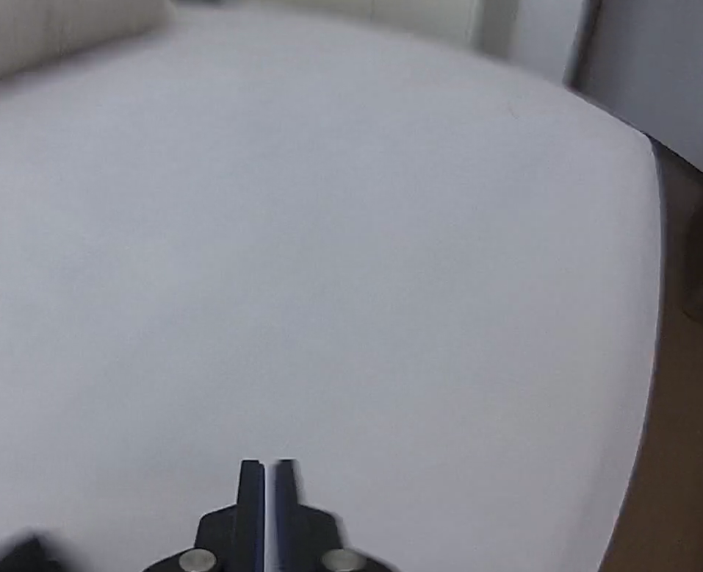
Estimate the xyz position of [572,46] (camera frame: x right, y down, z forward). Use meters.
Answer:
(1.124, -1.188, 1.833)

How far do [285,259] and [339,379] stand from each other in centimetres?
9.6

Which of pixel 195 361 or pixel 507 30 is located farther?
pixel 507 30

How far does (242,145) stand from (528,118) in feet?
1.340

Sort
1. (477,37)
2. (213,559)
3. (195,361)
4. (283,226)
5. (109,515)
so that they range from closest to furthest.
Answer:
(213,559) → (109,515) → (195,361) → (283,226) → (477,37)

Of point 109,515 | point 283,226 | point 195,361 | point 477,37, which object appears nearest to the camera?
point 109,515

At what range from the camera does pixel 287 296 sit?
0.877 feet

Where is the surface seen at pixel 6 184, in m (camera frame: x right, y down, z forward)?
(-0.314, -0.111, 0.334)

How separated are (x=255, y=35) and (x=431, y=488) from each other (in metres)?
0.823

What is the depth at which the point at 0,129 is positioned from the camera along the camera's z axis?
1.433 ft

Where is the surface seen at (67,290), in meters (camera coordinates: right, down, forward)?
(-0.175, -0.002, 0.245)

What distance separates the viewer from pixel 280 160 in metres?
0.381

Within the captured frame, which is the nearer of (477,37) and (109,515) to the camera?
(109,515)

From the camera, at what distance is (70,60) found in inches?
26.15

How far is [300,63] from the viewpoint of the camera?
61.4cm

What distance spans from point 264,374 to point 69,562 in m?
0.131

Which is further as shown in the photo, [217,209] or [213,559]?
[217,209]

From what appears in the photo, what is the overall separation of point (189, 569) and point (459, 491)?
6.20 inches

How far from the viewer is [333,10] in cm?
193.3

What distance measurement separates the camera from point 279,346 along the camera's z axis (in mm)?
239

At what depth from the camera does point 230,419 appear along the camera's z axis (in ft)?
0.666

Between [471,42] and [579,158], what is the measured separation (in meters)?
1.577

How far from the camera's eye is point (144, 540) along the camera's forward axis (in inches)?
5.93
